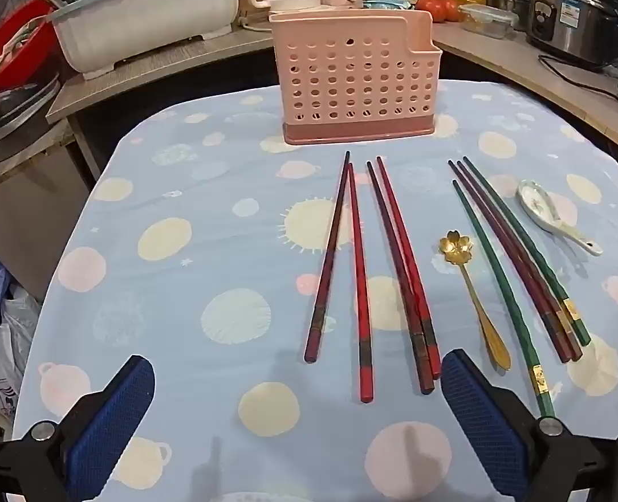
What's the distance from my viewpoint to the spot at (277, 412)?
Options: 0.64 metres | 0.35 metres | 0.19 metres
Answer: 0.19 metres
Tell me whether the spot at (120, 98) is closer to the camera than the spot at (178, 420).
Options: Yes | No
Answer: No
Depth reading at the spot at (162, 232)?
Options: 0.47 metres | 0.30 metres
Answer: 0.30 metres
